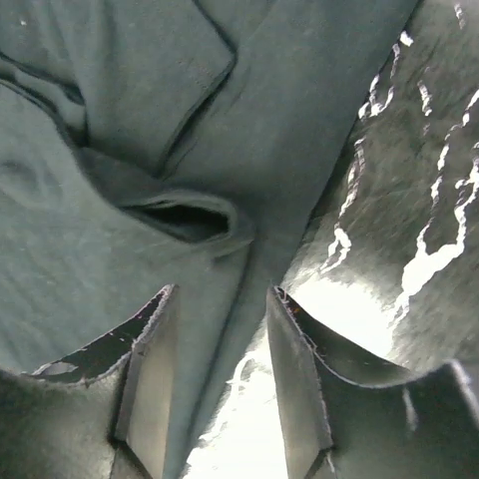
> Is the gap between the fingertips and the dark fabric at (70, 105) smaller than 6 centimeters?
No
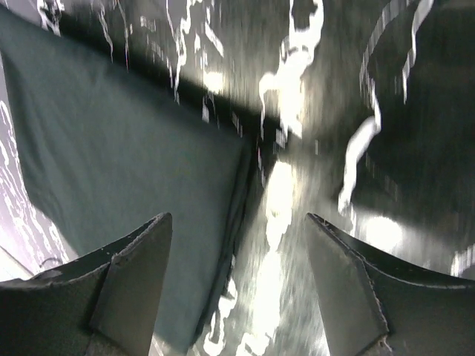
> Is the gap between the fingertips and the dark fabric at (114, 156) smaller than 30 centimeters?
Yes
